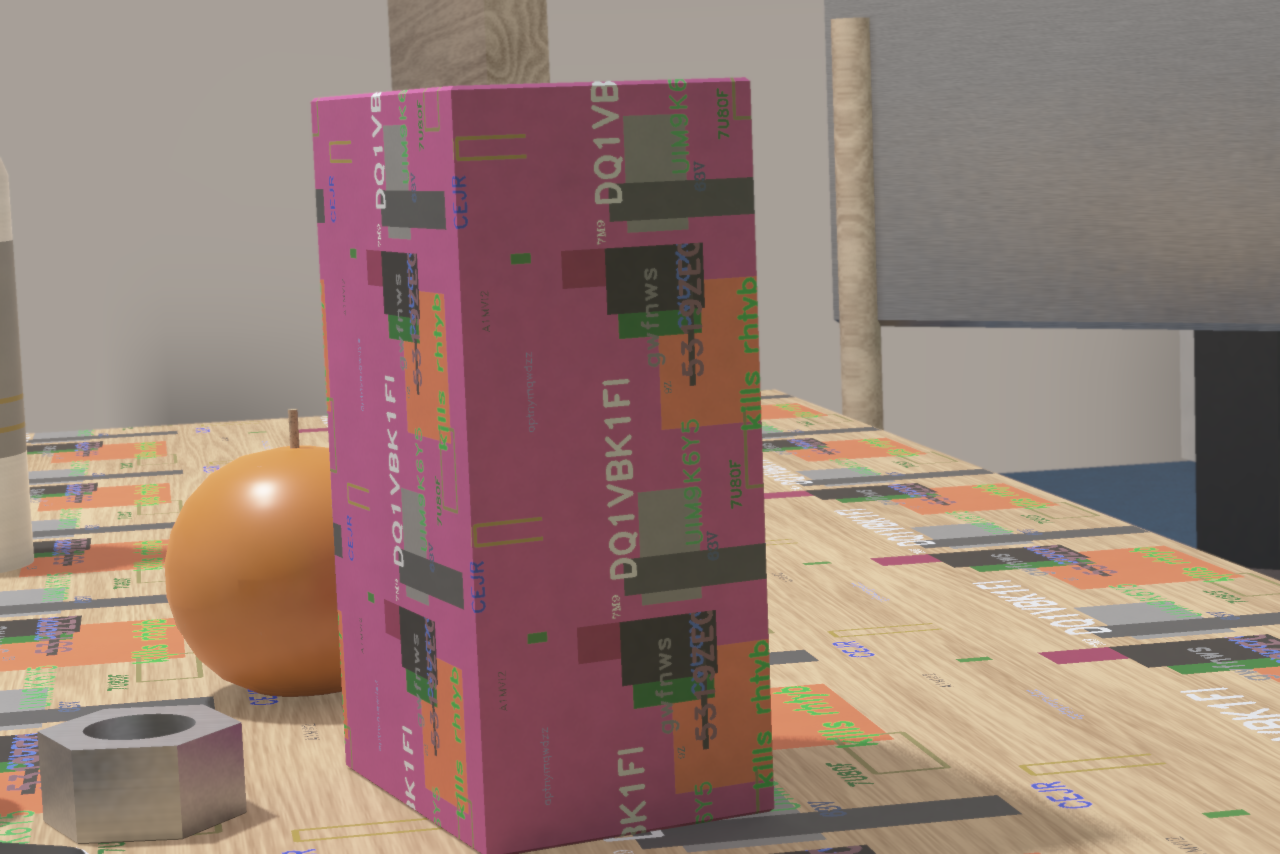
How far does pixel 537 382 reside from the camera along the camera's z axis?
19.99 inches

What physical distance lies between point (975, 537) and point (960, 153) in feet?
2.70

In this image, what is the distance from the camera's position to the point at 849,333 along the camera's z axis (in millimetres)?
1716

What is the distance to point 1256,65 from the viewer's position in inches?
61.21

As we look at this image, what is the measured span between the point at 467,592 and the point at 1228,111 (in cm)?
115.4

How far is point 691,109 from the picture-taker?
20.35 inches

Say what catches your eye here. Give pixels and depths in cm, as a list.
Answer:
- nut [142,773]: 53.4 cm

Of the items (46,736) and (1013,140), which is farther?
(1013,140)

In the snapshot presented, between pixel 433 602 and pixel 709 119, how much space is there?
11.5 centimetres

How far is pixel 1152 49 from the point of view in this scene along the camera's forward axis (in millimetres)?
1590

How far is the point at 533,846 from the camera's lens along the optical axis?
1.695ft

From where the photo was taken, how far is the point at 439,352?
1.681 feet

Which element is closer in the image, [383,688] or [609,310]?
[609,310]

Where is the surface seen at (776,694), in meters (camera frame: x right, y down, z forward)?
(0.035, 0.069, 0.651)

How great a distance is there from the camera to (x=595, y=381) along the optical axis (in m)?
0.51

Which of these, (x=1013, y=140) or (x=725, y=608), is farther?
(x=1013, y=140)

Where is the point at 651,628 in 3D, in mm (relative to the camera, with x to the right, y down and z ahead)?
(2, 42, 524)

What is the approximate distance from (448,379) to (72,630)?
0.31 m
